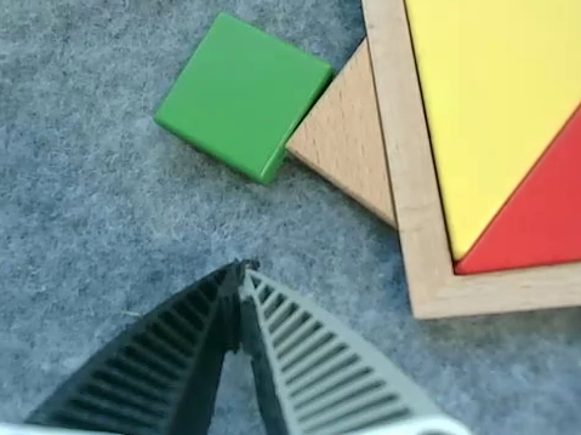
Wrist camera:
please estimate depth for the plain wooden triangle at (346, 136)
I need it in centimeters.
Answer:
roughly 13.8 cm
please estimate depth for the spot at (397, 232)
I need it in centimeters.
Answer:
roughly 14.2 cm
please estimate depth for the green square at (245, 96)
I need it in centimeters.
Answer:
roughly 14.3 cm
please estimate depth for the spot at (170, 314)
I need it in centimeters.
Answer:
roughly 11.0 cm
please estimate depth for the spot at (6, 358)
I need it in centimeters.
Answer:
roughly 15.8 cm
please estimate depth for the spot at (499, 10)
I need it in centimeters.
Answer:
roughly 13.3 cm
